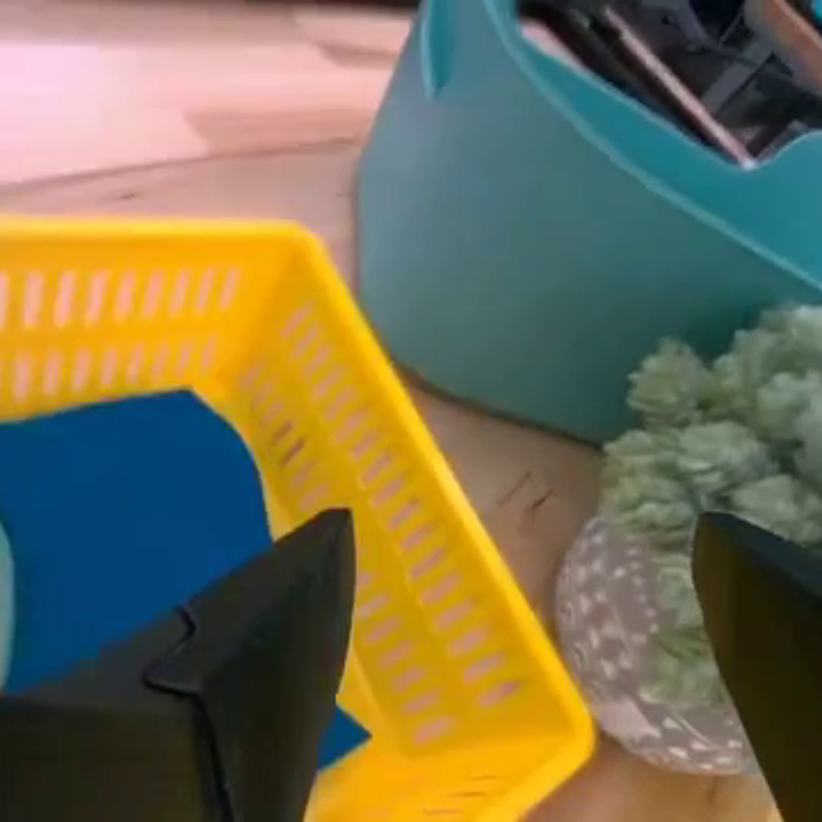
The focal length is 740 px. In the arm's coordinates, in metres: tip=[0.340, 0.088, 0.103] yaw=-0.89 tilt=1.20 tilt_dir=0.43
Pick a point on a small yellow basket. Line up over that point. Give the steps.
Small yellow basket: at (416, 617)
Where the gripper would land: (262, 768)
Offset right in the image: about 0.024 m
Offset up in the image: about 0.035 m
Image right, in the arm's axes = (cos(yaw), sin(yaw)) = (cos(-0.89), sin(-0.89)) = (0.629, -0.777)
Image up, in the arm's axes = (-sin(yaw), cos(yaw)) = (0.777, 0.629)
Move = offset right * image right + offset up * image up = 0.024 * (0.629, -0.777) + 0.035 * (0.777, 0.629) = (0.042, 0.003) m
Goal = tip + move = (0.340, 0.088) + (0.042, 0.003) = (0.382, 0.091) m
Distance to move = sqrt(0.042^2 + 0.003^2) = 0.042 m
Lined up before the move (within 0.02 m)? 0.042 >= 0.02, so no
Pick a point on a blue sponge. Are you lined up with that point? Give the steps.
Blue sponge: at (97, 514)
Where the gripper would land: (262, 768)
Offset right in the image: about -0.057 m
Offset up in the image: about 0.045 m
Image right, in the arm's axes = (cos(yaw), sin(yaw)) = (cos(-0.89), sin(-0.89)) = (0.629, -0.777)
Image up, in the arm's axes = (-sin(yaw), cos(yaw)) = (0.777, 0.629)
Move = offset right * image right + offset up * image up = -0.057 * (0.629, -0.777) + 0.045 * (0.777, 0.629) = (-0.001, 0.073) m
Goal = tip + move = (0.340, 0.088) + (-0.001, 0.073) = (0.339, 0.161) m
Distance to move = sqrt((-0.001)^2 + 0.073^2) = 0.073 m
Lined up (within 0.02 m)? 0.073 >= 0.02, so no
